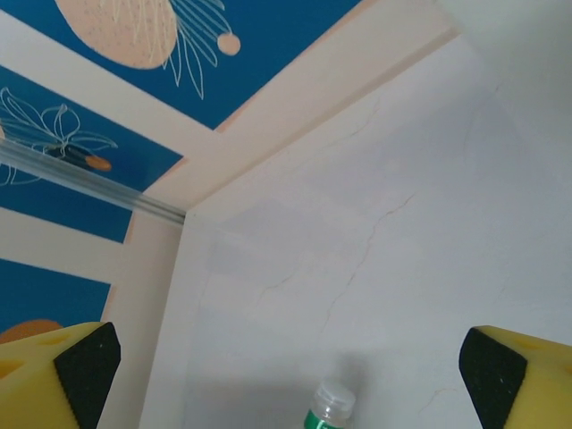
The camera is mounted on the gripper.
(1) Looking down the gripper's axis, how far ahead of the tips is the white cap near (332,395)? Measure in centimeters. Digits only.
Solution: 18.1
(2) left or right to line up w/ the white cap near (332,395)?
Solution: right
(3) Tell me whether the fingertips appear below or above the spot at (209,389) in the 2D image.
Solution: above
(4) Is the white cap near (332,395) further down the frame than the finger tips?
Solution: yes
